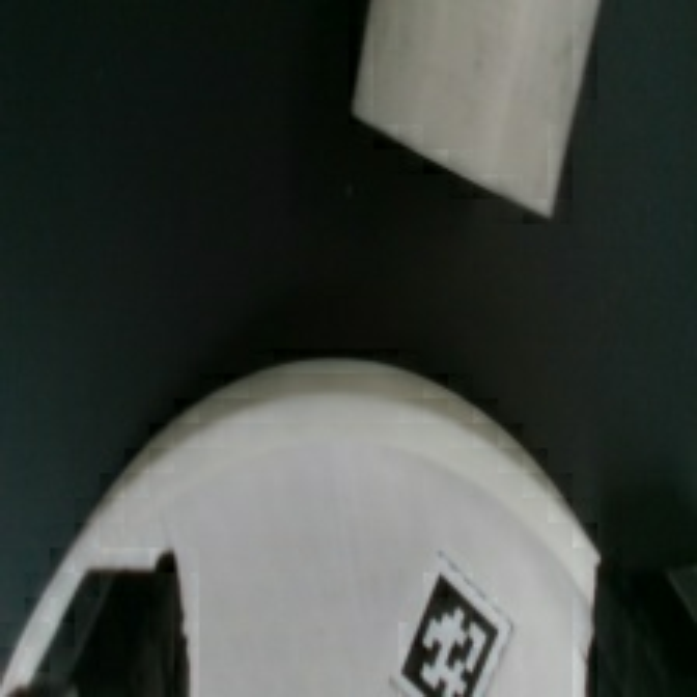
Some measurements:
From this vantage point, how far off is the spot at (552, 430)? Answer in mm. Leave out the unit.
135

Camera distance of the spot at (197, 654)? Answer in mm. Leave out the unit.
132

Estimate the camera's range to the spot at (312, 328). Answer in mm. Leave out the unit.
127

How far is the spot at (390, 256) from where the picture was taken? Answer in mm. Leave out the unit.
126

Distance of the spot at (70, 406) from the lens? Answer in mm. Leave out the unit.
126

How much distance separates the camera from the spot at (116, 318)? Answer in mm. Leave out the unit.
124

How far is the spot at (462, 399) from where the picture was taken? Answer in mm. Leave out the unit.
129

